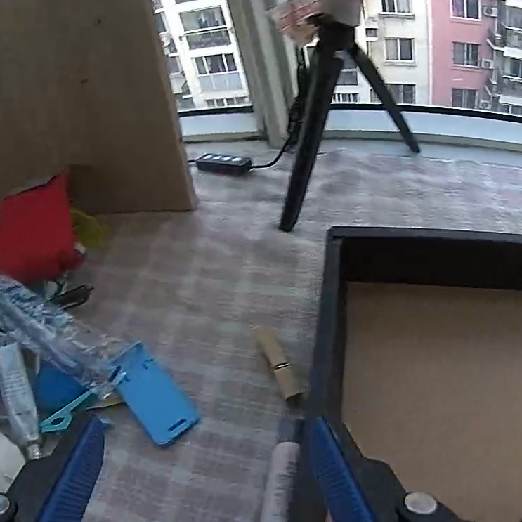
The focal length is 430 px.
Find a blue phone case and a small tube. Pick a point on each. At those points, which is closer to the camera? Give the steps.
Blue phone case: pixel (159, 396), depth ≈ 29.8 cm
Small tube: pixel (280, 482), depth ≈ 23.0 cm
Comparison: 23.0 < 29.8
Closer: small tube
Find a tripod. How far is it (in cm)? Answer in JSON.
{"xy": [335, 48], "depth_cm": 29.0}
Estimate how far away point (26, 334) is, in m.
0.337
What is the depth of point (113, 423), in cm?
30.3
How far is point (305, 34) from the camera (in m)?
0.298
